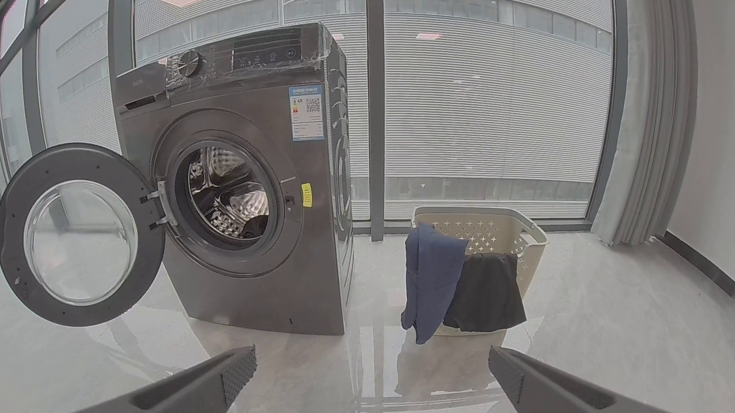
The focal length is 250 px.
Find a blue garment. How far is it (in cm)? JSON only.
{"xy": [434, 255], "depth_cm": 56.5}
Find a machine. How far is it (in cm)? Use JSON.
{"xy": [234, 170], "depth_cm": 84.0}
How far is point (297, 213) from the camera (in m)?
0.57
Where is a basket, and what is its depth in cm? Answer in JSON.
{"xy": [489, 229], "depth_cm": 81.8}
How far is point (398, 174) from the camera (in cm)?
132.0
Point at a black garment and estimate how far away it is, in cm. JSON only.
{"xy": [486, 301], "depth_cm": 59.8}
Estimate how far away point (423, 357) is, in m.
0.68
